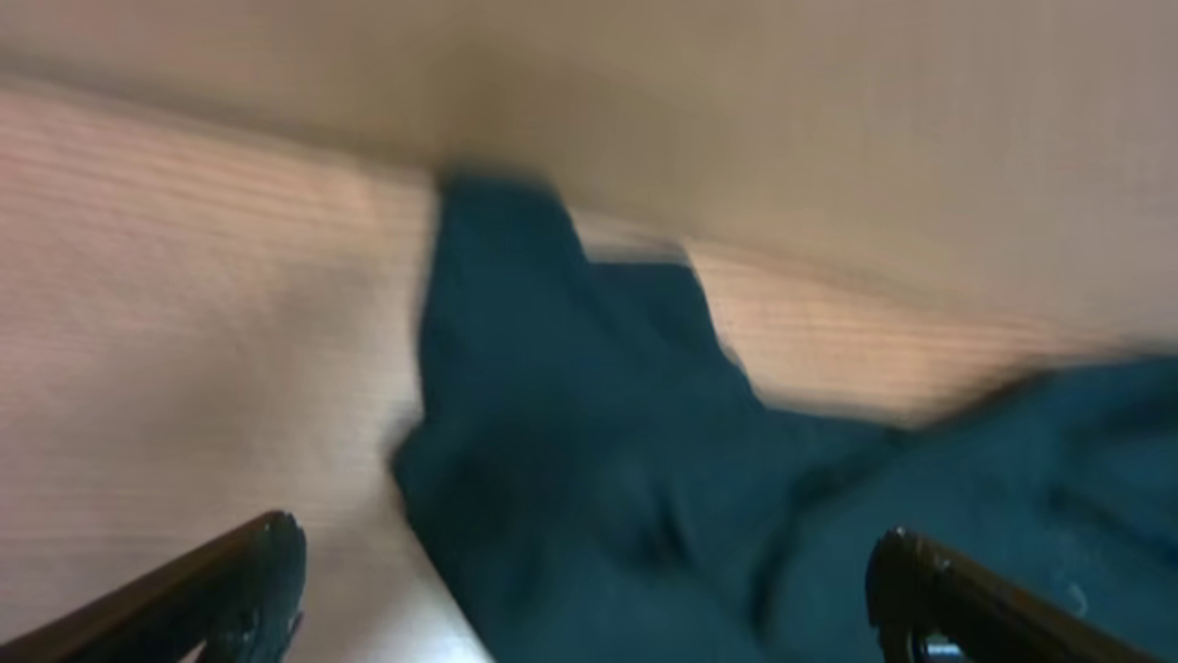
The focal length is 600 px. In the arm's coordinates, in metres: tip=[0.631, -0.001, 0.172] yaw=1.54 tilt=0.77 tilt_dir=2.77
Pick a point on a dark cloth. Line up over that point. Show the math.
Dark cloth: pixel (652, 516)
Where the gripper would land: (459, 511)
Offset right in the image ≈ 0.089 m
Offset up in the image ≈ -0.002 m
Image right, in the arm's axes = (cos(yaw), sin(yaw)) = (cos(1.54), sin(1.54)) = (0.031, 1.000)
Image up, in the arm's axes = (-sin(yaw), cos(yaw)) = (-1.000, 0.031)
Move = offset right × image right + offset up × image up = 0.089 × (0.031, 1.000) + (-0.002) × (-1.000, 0.031) = (0.005, 0.089) m
Goal = tip + move = (0.631, -0.001) + (0.005, 0.089) = (0.636, 0.088) m
Length of the move = √(0.005² + 0.089²) = 0.089 m
Lined up to begin with (within 0.02 m)? 0.089 ≥ 0.02, so no
